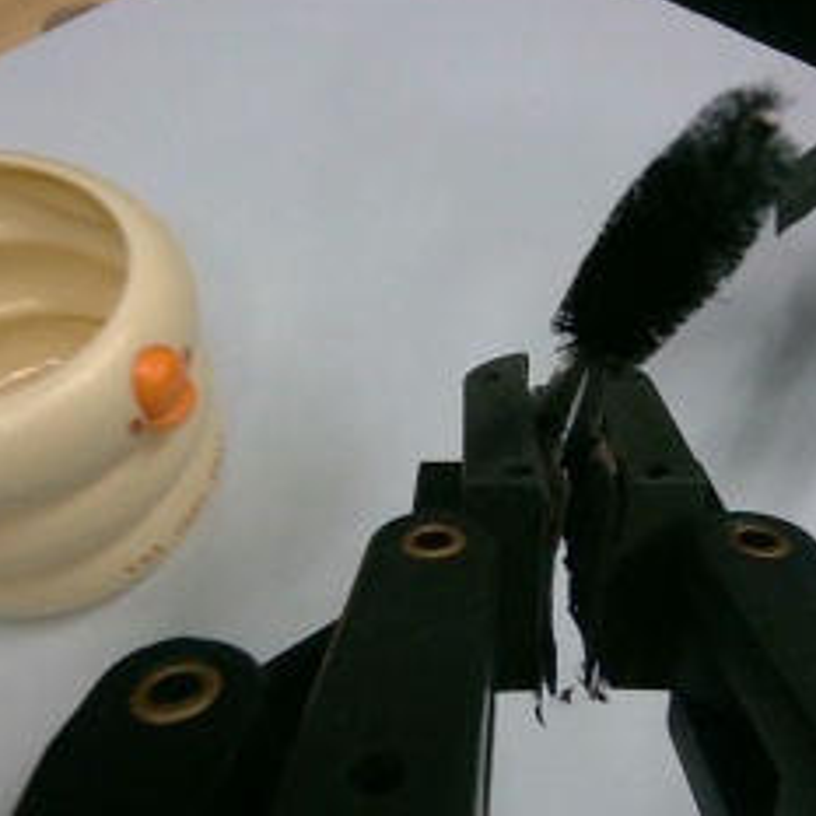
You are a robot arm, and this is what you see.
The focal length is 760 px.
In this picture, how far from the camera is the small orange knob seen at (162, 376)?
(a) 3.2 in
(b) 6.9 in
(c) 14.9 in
b
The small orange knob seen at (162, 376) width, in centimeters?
1.5 cm.
